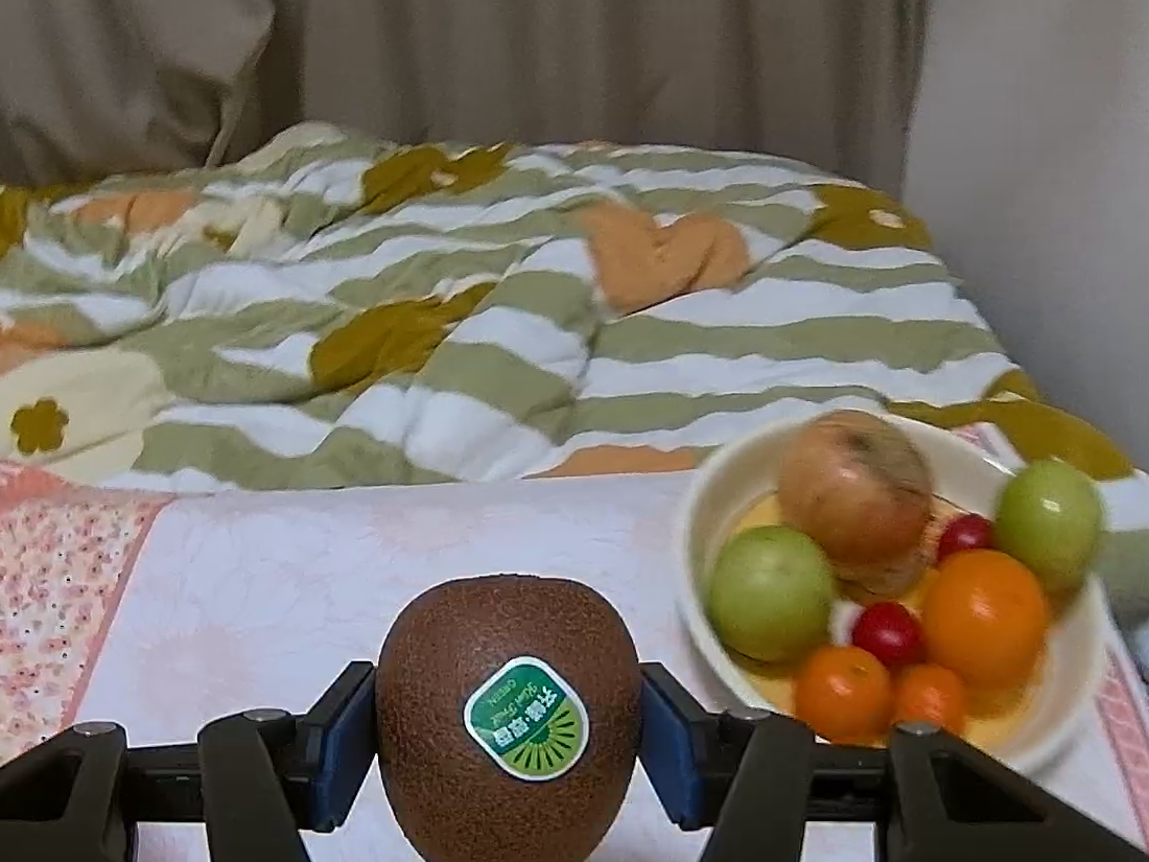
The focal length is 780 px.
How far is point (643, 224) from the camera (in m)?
0.909
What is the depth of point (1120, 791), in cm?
22.9
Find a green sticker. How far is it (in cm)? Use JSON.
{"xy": [523, 718], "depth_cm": 11.6}
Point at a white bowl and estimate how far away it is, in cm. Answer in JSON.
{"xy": [1055, 718], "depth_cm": 23.8}
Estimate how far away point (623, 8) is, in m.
1.143
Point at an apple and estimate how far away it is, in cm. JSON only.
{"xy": [771, 592], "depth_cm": 27.0}
